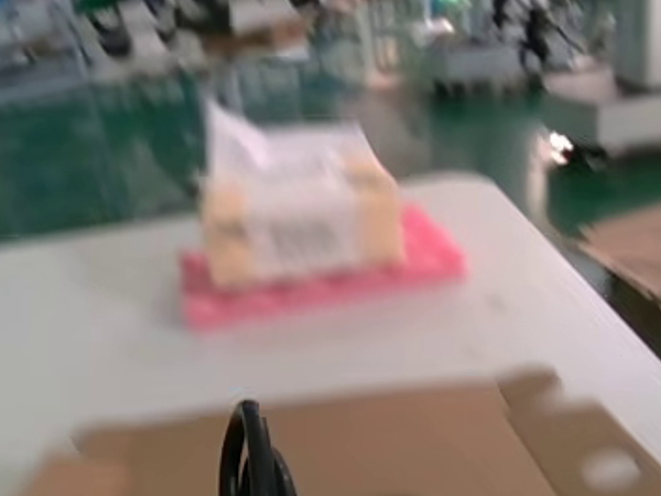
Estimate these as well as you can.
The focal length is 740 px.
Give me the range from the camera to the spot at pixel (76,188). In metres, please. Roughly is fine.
3.3 metres.
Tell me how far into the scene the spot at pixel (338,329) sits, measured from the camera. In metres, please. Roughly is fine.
0.6 metres.
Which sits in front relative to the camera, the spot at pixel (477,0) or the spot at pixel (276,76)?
The spot at pixel (477,0).
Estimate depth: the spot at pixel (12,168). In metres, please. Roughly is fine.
3.8 metres.
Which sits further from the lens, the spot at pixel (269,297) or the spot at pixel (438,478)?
The spot at pixel (269,297).
